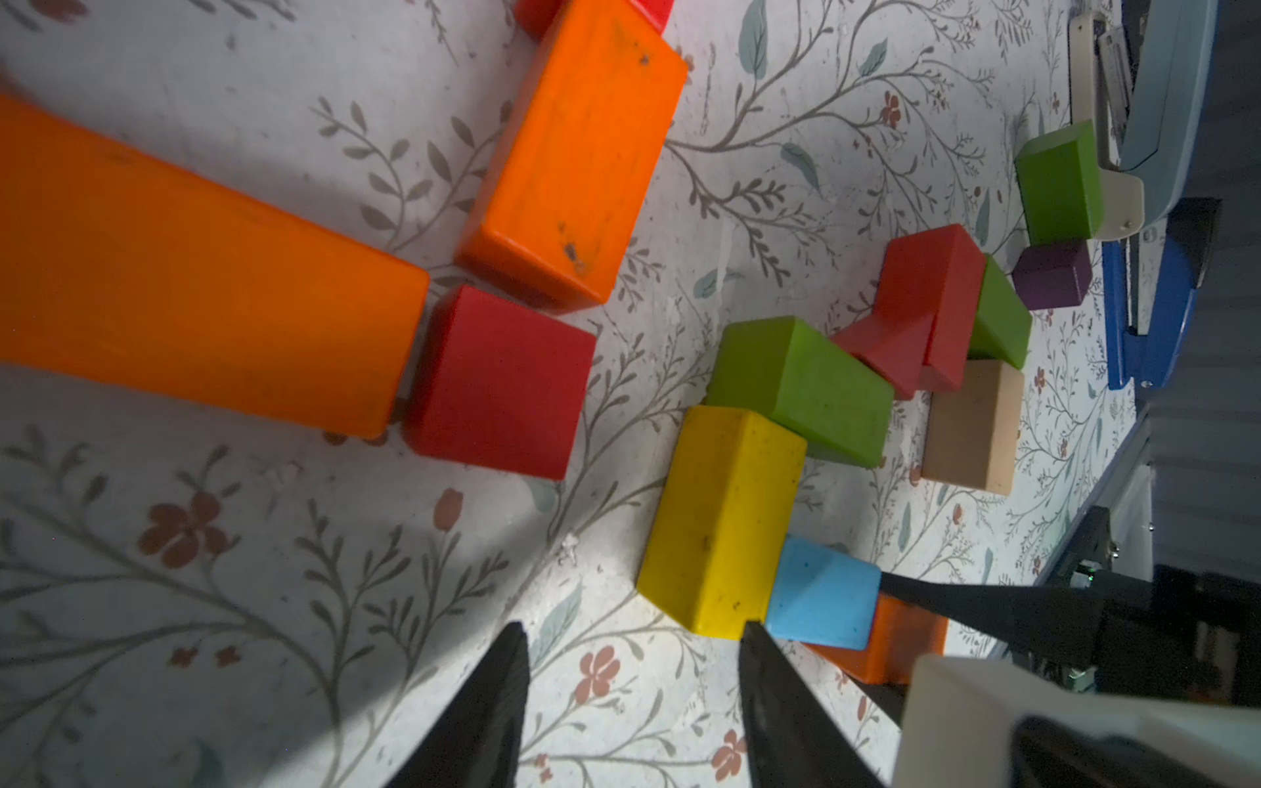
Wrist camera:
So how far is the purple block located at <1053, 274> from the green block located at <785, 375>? 265 mm
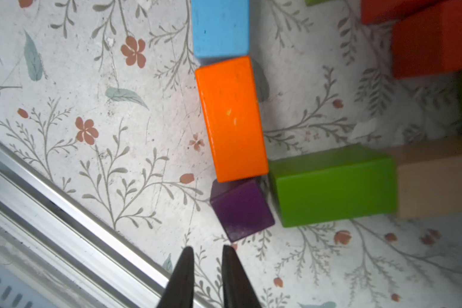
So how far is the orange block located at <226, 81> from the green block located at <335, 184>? 78 mm
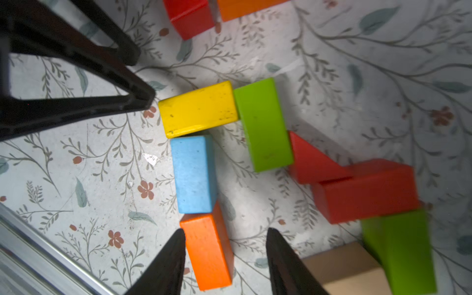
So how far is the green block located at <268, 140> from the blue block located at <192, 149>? 57 mm
